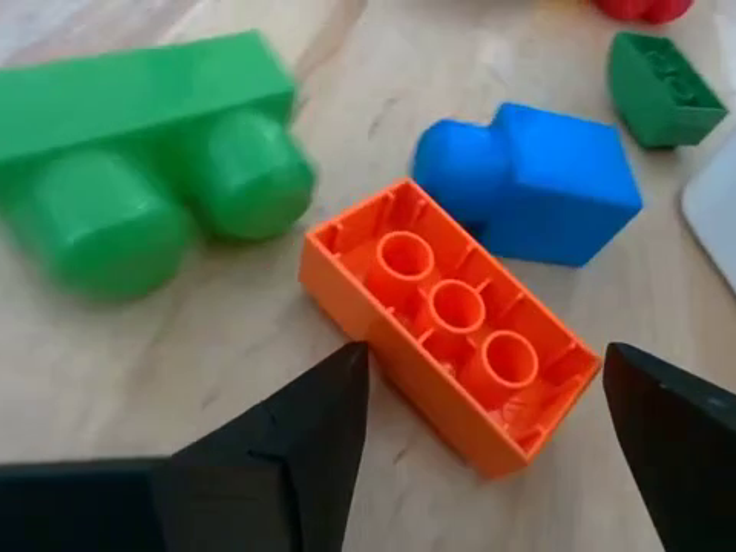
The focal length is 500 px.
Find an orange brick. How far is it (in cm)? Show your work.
Position in the image: (488, 362)
Endpoints: (389, 378), (499, 262)
Size in pixels = √((499 - 389)² + (378 - 262)²) = 160 px
Physical size ≈ 3.6 cm
Distance = focal length × physical size / size in pixels = 500 × 3.6 / 160 = 11.2 cm
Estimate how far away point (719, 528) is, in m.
0.070
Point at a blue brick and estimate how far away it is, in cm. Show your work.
Position in the image: (528, 178)
Endpoints: (414, 158), (640, 210)
Size in pixels = √((640 - 414)² + (210 - 158)²) = 232 px
Physical size ≈ 6.4 cm
Distance = focal length × physical size / size in pixels = 500 × 6.4 / 232 = 13.8 cm
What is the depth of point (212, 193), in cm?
10.9
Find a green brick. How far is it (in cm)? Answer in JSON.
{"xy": [672, 109], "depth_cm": 18.7}
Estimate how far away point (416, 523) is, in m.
0.106
